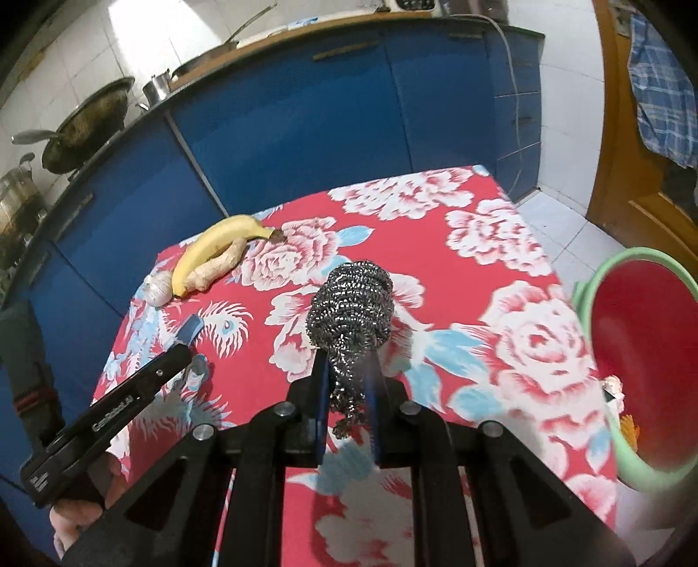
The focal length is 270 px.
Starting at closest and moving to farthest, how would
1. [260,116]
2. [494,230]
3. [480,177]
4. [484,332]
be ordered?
[484,332] → [494,230] → [480,177] → [260,116]

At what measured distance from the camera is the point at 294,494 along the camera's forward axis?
0.424ft

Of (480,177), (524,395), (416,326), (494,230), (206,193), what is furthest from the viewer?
(206,193)

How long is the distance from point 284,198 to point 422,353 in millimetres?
490

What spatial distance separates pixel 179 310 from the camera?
285 millimetres

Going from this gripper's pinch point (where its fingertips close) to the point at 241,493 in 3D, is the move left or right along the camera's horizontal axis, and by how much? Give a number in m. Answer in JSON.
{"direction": "left", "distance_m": 0.024}

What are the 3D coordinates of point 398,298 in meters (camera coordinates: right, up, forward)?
(0.040, -0.007, 0.205)

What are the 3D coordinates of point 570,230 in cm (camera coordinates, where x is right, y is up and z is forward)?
(94.8, 24.9, 82.4)

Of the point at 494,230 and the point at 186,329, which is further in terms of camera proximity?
the point at 186,329

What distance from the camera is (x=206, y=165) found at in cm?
42.9

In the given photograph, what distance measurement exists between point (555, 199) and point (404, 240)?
4.088 ft

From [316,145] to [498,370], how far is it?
0.53 meters

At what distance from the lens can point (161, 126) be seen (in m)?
0.34

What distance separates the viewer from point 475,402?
13.8cm

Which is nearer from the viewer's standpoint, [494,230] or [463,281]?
[463,281]

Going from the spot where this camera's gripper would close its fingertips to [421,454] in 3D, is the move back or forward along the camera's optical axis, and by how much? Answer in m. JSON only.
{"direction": "back", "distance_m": 0.073}

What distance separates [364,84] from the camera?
0.46 m

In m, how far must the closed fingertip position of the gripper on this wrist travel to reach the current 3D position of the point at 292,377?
0.08

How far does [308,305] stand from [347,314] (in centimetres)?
10.4

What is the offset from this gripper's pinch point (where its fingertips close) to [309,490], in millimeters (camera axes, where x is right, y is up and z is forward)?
(-24, -87, 0)

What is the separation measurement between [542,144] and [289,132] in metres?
1.11

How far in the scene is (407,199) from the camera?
0.944 ft

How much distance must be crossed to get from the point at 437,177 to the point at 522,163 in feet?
2.96

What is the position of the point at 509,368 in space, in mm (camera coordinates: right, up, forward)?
(103, -50, 142)

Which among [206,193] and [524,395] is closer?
[524,395]

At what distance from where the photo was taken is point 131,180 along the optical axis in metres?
0.36

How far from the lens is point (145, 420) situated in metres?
0.19
